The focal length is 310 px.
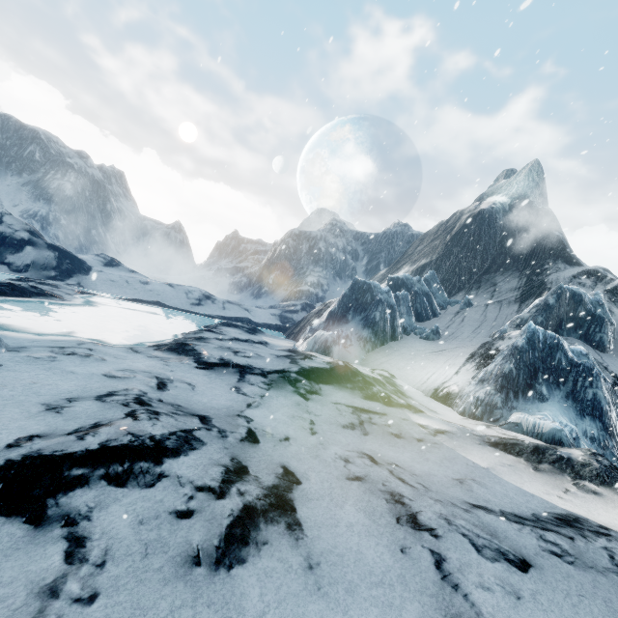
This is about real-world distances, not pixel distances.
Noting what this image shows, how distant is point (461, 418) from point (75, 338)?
59.2ft

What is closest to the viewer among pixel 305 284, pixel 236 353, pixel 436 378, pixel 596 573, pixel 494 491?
pixel 596 573

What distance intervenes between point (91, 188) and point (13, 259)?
2225 inches

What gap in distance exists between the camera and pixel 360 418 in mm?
10633

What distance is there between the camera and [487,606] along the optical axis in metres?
4.12

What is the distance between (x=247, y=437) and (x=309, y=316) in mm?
27821

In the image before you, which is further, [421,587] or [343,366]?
[343,366]

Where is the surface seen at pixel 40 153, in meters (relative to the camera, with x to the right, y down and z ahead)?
(-63.80, -37.00, 73.31)

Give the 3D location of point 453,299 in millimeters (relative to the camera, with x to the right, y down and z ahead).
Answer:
(16410, -1043, 35125)

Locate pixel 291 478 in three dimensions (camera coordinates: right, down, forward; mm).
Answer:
(-351, 3331, 6074)

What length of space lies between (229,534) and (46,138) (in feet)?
350

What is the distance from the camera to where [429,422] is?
11.9 meters

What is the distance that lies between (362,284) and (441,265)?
15.8m

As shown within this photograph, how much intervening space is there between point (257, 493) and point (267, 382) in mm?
6547

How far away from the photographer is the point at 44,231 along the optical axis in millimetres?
64062

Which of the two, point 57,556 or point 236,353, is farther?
point 236,353

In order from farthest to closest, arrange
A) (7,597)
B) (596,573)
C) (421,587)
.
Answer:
(596,573) > (421,587) > (7,597)

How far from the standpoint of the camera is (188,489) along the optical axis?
4.68 m

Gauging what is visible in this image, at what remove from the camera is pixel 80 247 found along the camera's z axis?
2741 inches

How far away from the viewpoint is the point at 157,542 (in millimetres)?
3742

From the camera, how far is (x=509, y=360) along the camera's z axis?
57.9 feet

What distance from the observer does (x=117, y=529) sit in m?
3.74
